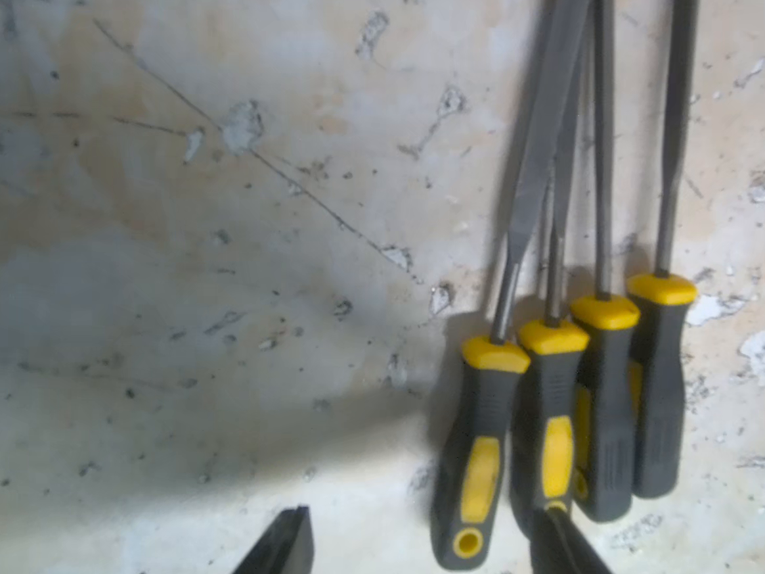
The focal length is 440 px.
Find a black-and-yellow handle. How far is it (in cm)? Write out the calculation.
Position in the image: (661, 296)
Edge pixels: (661, 277), (668, 492)
Size in the image = √((668 - 661)² + (492 - 277)²) = 215 px
True size ≈ 5.8 cm
Distance = focal length × true size / size in the image = 440 × 5.8 / 215 = 11.9 cm
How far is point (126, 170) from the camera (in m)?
0.090
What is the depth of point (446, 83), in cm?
10.1
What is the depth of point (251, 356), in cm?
10.5
